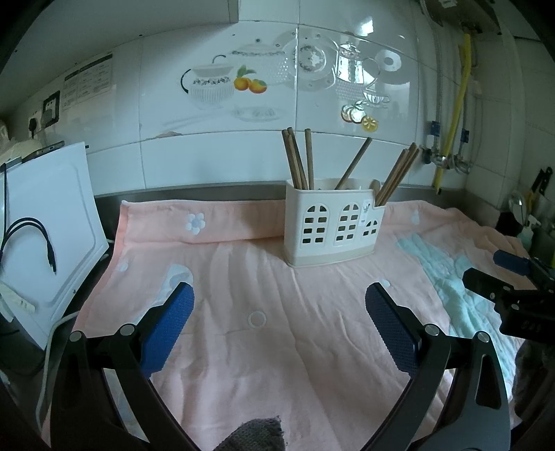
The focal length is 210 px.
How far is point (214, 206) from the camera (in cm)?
41.6
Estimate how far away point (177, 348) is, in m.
0.211
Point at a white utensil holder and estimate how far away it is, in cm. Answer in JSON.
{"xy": [330, 226], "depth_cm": 35.2}
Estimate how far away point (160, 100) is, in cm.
32.8
